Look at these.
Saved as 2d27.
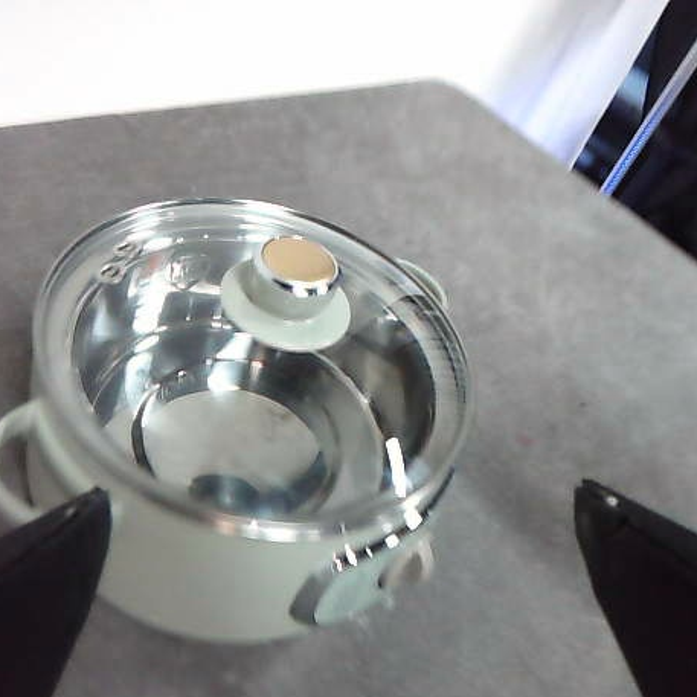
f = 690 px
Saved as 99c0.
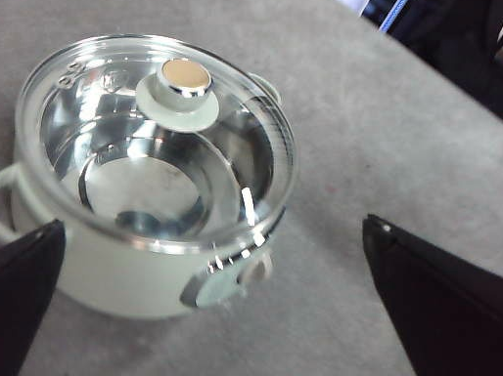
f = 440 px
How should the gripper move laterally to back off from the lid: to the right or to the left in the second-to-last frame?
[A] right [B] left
A
